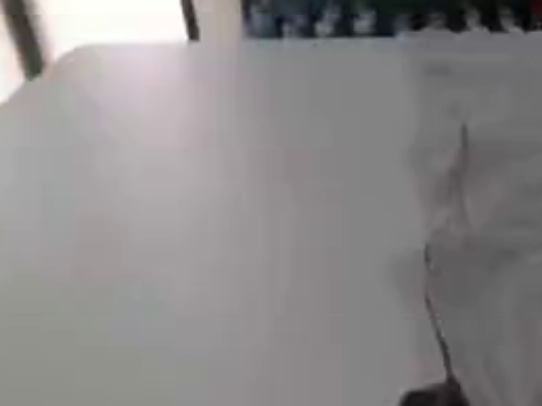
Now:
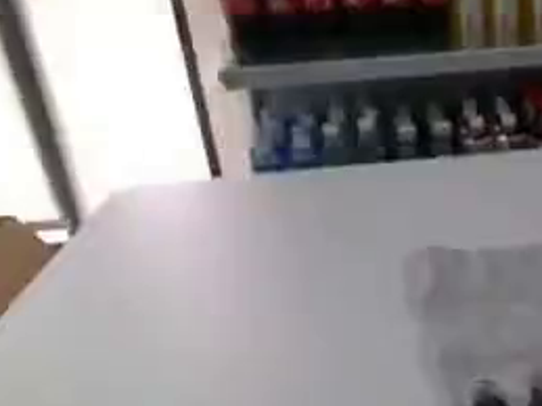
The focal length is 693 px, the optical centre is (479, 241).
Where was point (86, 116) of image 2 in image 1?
[65, 3]
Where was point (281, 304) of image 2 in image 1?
[257, 168]
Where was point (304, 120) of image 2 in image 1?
[297, 19]
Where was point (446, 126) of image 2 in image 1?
hidden
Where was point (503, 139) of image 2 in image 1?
hidden
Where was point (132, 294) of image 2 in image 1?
[87, 148]
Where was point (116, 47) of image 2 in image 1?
out of view
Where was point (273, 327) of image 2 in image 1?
[245, 191]
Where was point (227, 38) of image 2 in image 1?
out of view
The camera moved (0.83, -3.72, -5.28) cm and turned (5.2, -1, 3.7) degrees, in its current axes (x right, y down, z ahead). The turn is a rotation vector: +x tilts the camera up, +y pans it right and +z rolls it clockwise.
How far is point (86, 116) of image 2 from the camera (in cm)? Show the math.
In image 1: (65, 3)
Lens distortion: small
With the camera's turn undone = (65, 3) rotated by (-5.2, 1, -3.7) degrees = (79, 99)
Shift in y = 99 − 116 = -17 px
Pixels from centre = 99 − 241 = -142 px
Depth = (focal length × move down − pixels from centre × move ahead) / shift = (693 × (-3.72) − (-142) × (-5.28)) / (-17) = (-2577.96 − 749.76) / (-17) = -3327.72 / (-17) = 195.7 cm
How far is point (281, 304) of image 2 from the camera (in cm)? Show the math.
In image 1: (257, 168)
Lens distortion: small
With the camera's turn undone = (257, 168) rotated by (-5.2, 1, -3.7) degrees = (269, 245)
Shift in y = 245 − 304 = -59 px
Pixels from centre = 245 − 241 = 4 px
Depth = (focal length × move down − pixels from centre × move ahead) / shift = (693 × (-3.72) − 4 × (-5.28)) / (-59) = (-2577.96 − (-21.12)) / (-59) = -2556.84 / (-59) = 43.3 cm
